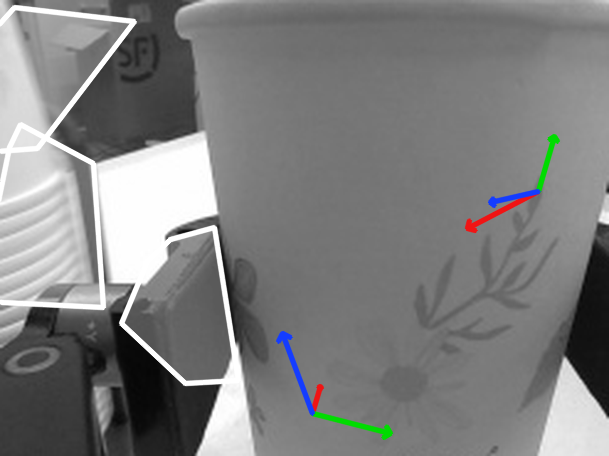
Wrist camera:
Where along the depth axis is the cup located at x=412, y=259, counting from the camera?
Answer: 2.7 in
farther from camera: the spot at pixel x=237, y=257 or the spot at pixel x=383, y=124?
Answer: The spot at pixel x=237, y=257
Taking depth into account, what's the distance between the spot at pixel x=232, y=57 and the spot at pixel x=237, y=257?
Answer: 1.2 in
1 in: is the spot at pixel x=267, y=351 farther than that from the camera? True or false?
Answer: True
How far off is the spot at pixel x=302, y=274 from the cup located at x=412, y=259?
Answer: 0.6 in
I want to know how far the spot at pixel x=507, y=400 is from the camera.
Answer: 3.0 in
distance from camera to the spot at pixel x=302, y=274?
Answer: 2.9 in
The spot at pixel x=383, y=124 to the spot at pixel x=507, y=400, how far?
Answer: 1.8 in
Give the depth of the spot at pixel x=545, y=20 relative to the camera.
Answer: 2.3 in
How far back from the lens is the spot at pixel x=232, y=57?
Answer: 2.7 in
